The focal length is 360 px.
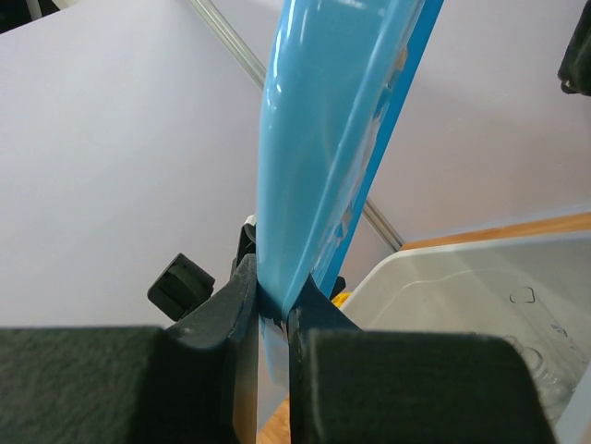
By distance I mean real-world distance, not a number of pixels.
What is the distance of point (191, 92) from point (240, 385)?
2.877ft

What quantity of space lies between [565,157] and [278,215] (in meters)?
0.671

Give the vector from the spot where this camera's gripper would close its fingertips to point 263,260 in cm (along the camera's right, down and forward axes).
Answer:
(-0.2, -0.8, -5.0)

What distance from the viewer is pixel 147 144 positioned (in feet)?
2.543

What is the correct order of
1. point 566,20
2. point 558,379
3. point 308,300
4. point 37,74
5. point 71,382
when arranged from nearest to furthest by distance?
point 71,382, point 308,300, point 558,379, point 566,20, point 37,74

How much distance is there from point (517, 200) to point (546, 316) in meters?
0.373

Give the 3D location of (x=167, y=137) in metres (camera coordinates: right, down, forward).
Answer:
(-0.279, -0.183, 0.797)

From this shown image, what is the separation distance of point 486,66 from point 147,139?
66.4 cm

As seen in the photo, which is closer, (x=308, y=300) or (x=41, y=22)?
(x=308, y=300)

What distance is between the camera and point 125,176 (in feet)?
2.441

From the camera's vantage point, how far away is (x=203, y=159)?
824 mm

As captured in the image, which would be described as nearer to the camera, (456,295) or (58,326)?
(456,295)

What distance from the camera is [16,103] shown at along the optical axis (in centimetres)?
68.2

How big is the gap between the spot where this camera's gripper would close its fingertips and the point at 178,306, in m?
0.319

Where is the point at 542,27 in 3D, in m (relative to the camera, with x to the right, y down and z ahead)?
(0.346, -0.266, 0.493)

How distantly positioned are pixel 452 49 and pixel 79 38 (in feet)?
2.434

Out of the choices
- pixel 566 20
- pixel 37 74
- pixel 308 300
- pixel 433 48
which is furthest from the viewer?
pixel 37 74

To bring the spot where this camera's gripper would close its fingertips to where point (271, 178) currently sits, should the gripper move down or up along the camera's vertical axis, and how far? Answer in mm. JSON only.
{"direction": "up", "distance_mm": 30}

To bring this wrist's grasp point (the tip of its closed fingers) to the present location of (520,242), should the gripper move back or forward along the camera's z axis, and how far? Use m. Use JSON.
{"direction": "forward", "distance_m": 0.202}

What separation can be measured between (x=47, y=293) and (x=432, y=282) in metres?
0.661

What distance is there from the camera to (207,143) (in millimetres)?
835

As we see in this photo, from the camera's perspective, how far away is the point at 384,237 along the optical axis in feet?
3.276

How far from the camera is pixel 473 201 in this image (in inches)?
29.74

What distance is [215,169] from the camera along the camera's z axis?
0.832 meters

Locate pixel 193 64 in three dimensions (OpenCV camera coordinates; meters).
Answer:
(-0.238, -0.372, 0.857)

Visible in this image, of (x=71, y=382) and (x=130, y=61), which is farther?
(x=130, y=61)

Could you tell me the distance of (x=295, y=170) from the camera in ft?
0.277
